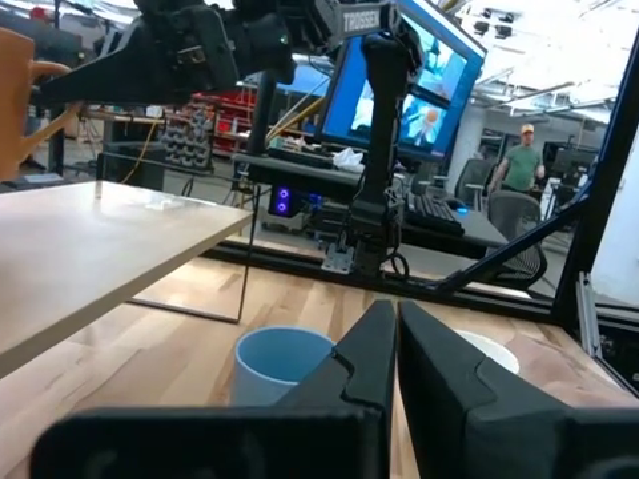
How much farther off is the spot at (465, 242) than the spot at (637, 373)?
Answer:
35 cm, approximately.
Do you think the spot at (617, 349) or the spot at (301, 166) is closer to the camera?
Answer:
The spot at (617, 349) is closer.
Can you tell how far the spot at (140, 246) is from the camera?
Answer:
Close to 33 cm.
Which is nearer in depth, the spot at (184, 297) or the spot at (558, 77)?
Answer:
Going with the spot at (184, 297).
